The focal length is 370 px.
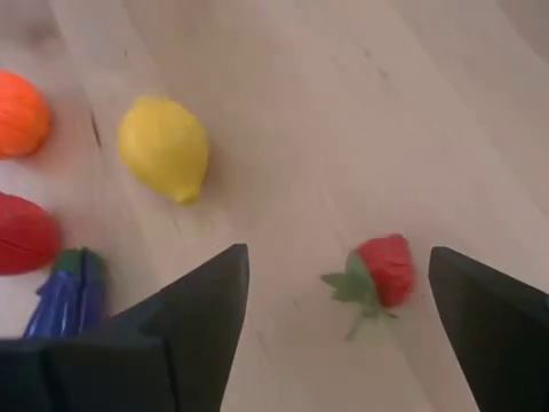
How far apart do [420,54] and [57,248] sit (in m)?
0.231

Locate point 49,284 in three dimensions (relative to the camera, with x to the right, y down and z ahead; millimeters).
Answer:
(-112, 39, 197)

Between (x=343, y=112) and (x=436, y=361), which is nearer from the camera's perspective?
(x=436, y=361)

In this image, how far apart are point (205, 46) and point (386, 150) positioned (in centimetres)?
12.9

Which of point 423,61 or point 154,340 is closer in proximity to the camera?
point 154,340

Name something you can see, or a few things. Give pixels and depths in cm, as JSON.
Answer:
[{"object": "small red strawberry", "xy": [381, 271], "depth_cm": 15.5}]

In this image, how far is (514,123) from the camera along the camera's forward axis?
17.6 centimetres

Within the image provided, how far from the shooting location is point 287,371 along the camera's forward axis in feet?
0.597

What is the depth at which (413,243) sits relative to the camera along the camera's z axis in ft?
0.583

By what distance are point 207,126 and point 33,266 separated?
0.122 m

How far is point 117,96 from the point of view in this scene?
0.793 ft

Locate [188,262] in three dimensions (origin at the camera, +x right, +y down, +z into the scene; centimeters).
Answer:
(-4.6, 3.1, 20.7)

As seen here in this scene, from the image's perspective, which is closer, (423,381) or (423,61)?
(423,381)

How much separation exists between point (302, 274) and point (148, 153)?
95 millimetres

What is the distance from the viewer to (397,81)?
7.72 inches

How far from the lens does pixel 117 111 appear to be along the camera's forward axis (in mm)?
239

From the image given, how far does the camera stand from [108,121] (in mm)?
240

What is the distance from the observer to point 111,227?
22.4cm
